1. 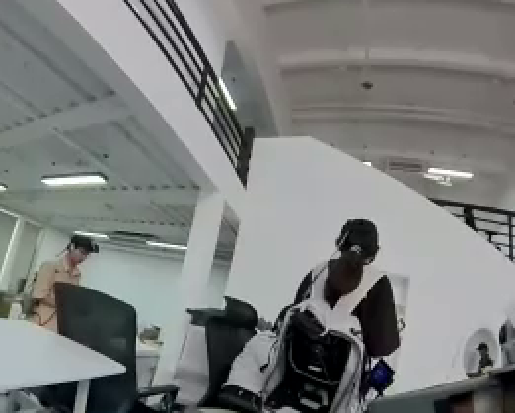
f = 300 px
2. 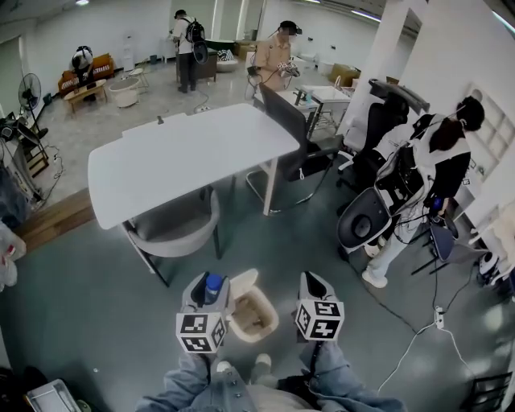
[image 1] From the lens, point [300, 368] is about one hundred two centimetres away.
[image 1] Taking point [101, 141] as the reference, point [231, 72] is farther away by two hundred twenty-nine centimetres.
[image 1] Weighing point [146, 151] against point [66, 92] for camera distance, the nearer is point [66, 92].
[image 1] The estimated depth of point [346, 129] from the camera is eight hundred twenty centimetres.
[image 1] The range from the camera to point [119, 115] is two hundred thirty-three centimetres.
